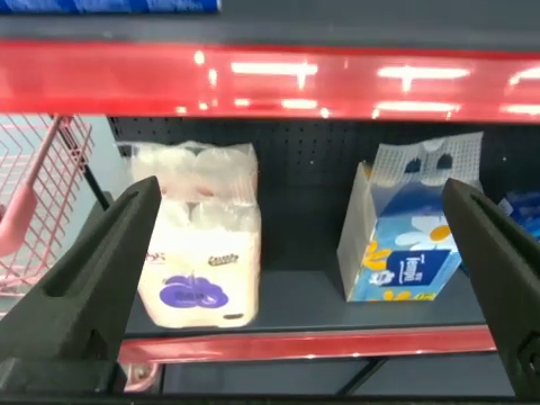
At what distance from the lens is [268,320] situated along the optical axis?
504 mm

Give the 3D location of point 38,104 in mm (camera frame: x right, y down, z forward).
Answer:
(-132, -56, 209)

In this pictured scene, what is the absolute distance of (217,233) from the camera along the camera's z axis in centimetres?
37.8

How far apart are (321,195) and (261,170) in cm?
11.5

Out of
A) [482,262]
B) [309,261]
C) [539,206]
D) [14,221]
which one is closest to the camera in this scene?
[482,262]

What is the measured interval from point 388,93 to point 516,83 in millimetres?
74

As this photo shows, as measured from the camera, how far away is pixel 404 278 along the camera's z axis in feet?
1.559

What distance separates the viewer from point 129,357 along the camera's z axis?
485 mm

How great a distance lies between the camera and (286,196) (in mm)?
655

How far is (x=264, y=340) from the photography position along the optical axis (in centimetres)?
49.4

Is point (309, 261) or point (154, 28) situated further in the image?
point (309, 261)

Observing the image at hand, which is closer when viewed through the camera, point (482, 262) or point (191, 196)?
point (482, 262)

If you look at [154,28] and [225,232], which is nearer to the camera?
[154,28]

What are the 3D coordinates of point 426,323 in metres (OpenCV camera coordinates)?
(0.217, 0.168, 0.508)

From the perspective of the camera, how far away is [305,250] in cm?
58.1

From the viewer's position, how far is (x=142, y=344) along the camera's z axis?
0.482 m

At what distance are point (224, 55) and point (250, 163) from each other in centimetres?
19.4

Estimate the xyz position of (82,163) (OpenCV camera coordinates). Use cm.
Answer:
(-28.7, -6.0, 56.4)

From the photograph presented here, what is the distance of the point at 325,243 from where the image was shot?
589 mm

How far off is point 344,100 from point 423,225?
0.788 ft

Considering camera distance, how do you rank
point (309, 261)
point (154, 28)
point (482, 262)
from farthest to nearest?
point (309, 261), point (154, 28), point (482, 262)

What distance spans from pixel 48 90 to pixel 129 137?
40.5 centimetres

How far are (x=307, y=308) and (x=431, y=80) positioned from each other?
1.250 ft
